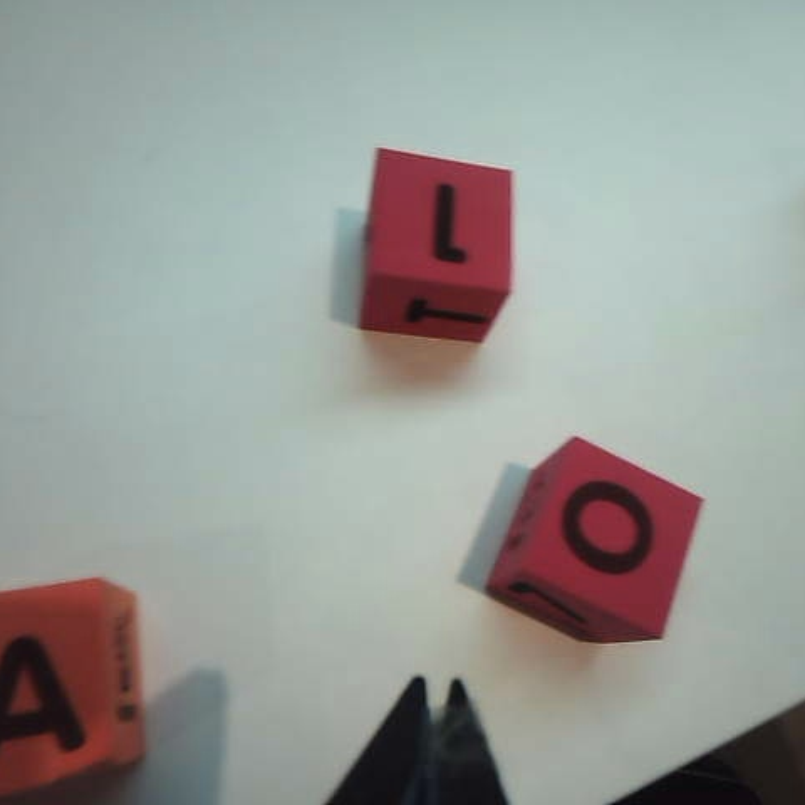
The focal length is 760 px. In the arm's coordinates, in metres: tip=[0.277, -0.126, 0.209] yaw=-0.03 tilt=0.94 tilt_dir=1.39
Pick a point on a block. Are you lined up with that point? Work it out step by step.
Block: at (41, 698)
Where the gripper would land if lowered vertically: (367, 726)
Error right in the image ≈ -0.085 m
Error up in the image ≈ 0.003 m
Image right, in the arm's axes = (cos(yaw), sin(yaw)) = (cos(-0.03), sin(-0.03)) = (1.000, -0.030)
Image up, in the arm's axes = (-sin(yaw), cos(yaw)) = (0.030, 1.000)
Move = error right · image right + error up · image up = -0.085 · (1.000, -0.030) + 0.003 · (0.030, 1.000) = (-0.085, 0.006) m
Goal = tip + move = (0.277, -0.126) + (-0.085, 0.006) = (0.192, -0.120) m
Distance to move = √((-0.085)² + 0.006²) = 0.085 m
Lined up (within 0.02 m)? 0.085 ≥ 0.02, so no
